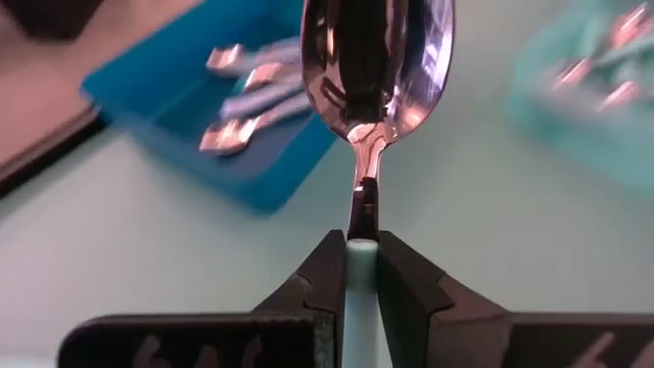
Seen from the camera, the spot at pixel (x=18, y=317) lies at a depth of 227 millimetres.
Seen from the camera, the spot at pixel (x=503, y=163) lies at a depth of 286 millimetres.
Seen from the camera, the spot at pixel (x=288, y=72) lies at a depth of 352 millimetres.
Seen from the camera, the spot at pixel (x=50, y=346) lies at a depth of 216 millimetres.
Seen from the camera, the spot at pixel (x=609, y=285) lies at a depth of 226 millimetres.
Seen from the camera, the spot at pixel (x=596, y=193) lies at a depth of 266 millimetres.
